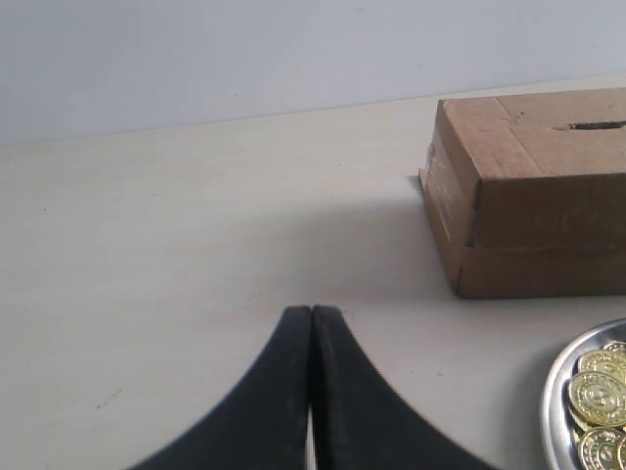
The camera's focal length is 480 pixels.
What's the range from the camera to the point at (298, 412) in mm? 72 mm
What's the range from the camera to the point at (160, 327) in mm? 368 mm
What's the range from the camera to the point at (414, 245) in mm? 423 mm
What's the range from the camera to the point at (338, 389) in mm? 80 mm
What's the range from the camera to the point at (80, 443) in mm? 296 mm
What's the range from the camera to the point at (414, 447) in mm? 63 mm
